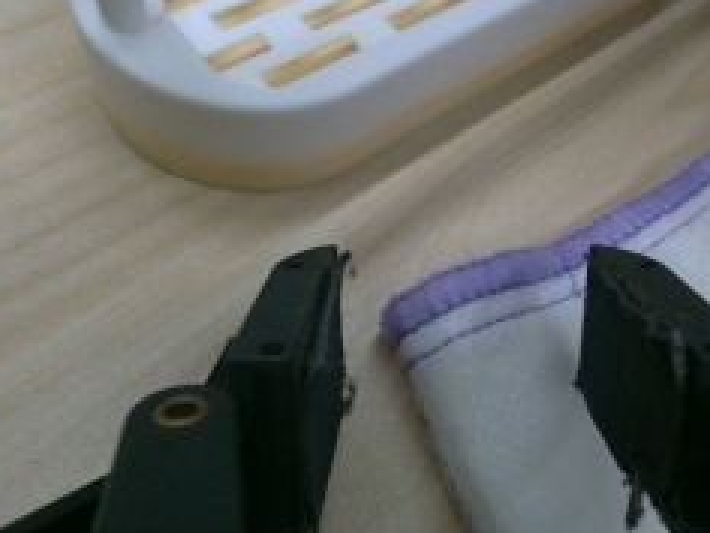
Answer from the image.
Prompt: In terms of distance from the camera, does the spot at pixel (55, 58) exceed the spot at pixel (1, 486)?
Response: yep

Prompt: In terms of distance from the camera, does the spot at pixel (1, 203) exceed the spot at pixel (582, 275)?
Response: yep

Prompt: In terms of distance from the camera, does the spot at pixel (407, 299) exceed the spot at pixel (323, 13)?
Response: nope

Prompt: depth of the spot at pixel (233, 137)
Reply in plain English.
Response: Relative to the camera, the spot at pixel (233, 137) sits at a depth of 0.115 metres.

